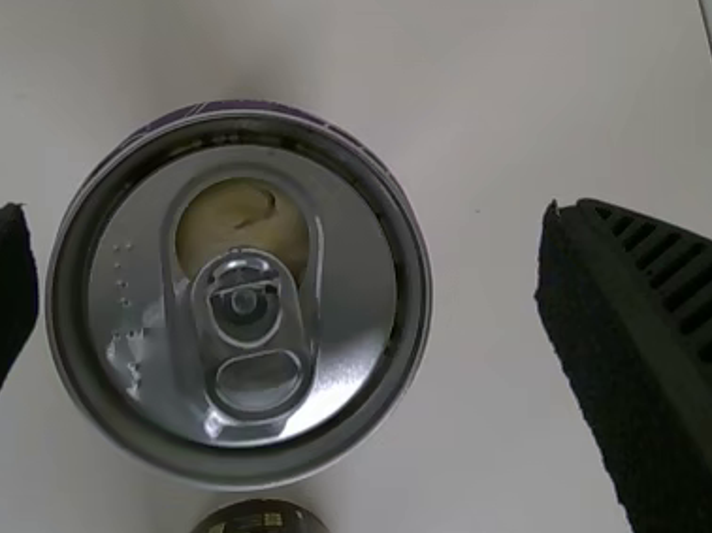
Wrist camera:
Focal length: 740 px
required jaw opening for the can at (240, 275) - 5.4 centimetres.
